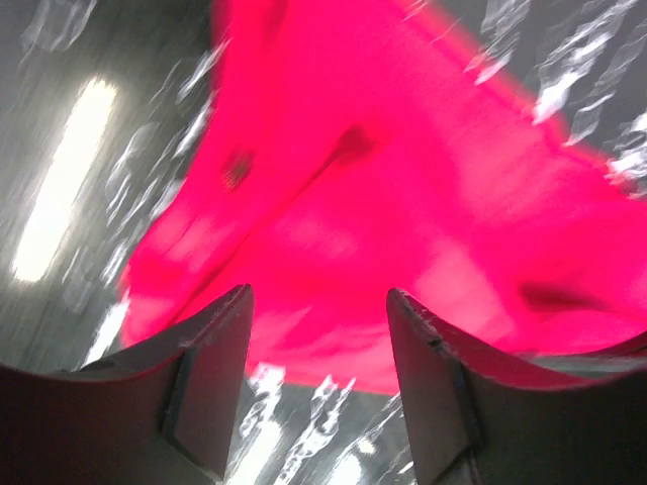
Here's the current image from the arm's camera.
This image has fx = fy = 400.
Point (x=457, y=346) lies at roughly 0.09 metres from the camera.
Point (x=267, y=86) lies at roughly 0.20 metres from the camera.
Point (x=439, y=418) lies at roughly 0.09 metres from the camera.
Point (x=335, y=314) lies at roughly 0.24 metres from the camera.
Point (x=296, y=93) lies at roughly 0.20 metres from the camera.
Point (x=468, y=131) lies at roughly 0.24 metres from the camera.
